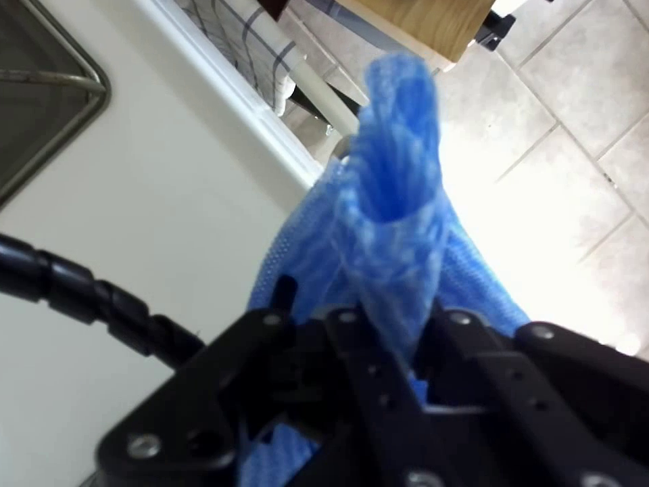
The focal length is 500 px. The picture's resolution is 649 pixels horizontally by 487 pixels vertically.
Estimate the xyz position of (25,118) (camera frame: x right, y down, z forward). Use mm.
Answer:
(-192, -81, 309)

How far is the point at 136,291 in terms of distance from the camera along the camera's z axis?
0.322 meters

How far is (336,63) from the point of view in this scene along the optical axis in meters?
1.196

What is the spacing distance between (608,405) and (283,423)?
71mm

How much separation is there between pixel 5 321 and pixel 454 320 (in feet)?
1.011

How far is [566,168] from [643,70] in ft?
0.983

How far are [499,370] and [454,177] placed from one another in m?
1.230

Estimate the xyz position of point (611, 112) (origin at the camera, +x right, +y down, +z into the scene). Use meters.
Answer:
(0.717, -0.328, 1.286)

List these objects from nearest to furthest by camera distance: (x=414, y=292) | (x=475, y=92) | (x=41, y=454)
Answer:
(x=414, y=292), (x=41, y=454), (x=475, y=92)

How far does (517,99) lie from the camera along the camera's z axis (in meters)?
1.261

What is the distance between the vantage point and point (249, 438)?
9.9cm

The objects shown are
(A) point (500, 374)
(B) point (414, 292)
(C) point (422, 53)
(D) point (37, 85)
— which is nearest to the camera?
(A) point (500, 374)

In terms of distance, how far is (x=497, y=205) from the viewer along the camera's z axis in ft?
4.253

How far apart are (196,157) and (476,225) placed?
1094 mm

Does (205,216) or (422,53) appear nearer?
(205,216)

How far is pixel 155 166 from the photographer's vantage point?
1.026ft

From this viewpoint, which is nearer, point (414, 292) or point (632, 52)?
point (414, 292)

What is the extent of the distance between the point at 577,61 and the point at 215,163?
4.067ft

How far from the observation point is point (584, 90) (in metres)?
1.273

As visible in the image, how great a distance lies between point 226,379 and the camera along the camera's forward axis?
0.100 meters

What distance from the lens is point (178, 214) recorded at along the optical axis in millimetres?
318

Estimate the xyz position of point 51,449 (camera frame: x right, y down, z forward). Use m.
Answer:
(-0.186, 0.140, 0.328)

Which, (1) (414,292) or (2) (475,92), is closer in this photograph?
(1) (414,292)
